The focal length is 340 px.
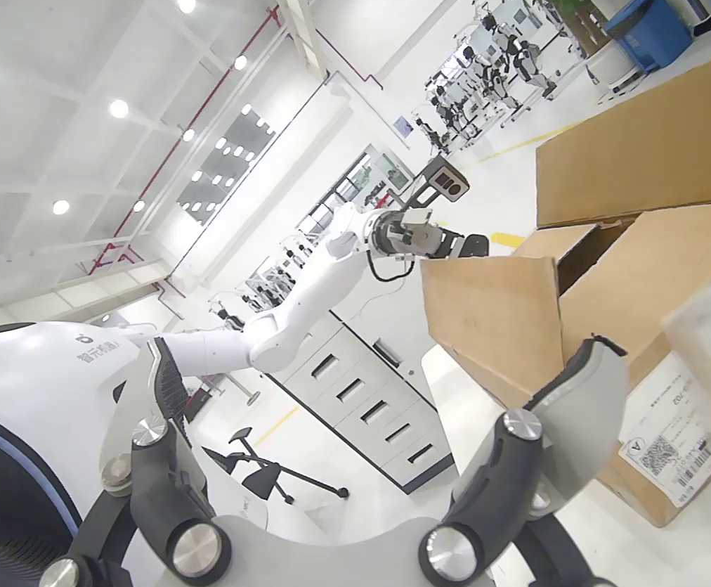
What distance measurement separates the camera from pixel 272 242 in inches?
207.15

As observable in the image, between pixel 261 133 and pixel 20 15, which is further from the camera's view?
pixel 261 133

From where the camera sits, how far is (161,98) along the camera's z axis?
13.585 feet

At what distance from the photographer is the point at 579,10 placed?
7.780ft

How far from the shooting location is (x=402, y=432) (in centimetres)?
119.9

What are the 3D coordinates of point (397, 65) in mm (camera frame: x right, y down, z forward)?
(573, -3052, 4696)

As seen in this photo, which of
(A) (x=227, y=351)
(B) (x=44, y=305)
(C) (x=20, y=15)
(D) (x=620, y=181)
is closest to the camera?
(D) (x=620, y=181)

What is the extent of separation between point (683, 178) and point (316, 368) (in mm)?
990

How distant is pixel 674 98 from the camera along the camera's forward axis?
0.300 m

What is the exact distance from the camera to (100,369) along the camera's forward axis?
0.371 metres

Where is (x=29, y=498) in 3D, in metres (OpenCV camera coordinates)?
(-0.305, 0.193, 0.280)

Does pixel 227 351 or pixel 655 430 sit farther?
pixel 227 351

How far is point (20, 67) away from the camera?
2.647 metres

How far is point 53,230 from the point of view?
4067 mm

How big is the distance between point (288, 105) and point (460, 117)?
2453mm

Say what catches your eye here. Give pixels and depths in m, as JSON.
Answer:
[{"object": "box", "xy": [662, 267], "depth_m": 0.295}]

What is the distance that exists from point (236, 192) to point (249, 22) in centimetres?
228.1

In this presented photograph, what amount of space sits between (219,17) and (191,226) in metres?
2.902
